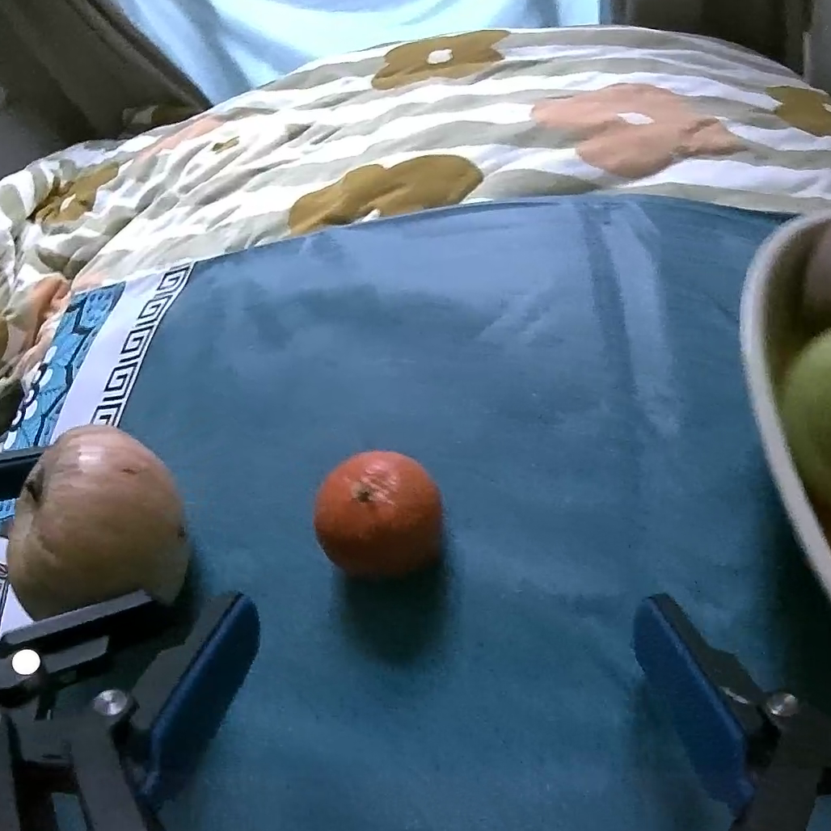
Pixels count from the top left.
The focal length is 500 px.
> Would the small orange tangerine located at (x=378, y=513) go between two walls 0.6 inches apart? (yes/no)
No.
> Measure the straight-line distance from the floral striped quilt located at (x=523, y=128) to the white bowl located at (x=761, y=397). Give it in inches. Reply in plain English.
The estimated distance from the white bowl located at (x=761, y=397) to the floral striped quilt located at (x=523, y=128) is 24.3 inches.
> Which of the white bowl located at (x=761, y=397) and the floral striped quilt located at (x=523, y=128) is at the front, depth-wise? Reply in plain English.
Checking the white bowl located at (x=761, y=397) against the floral striped quilt located at (x=523, y=128), the one with less depth is the white bowl.
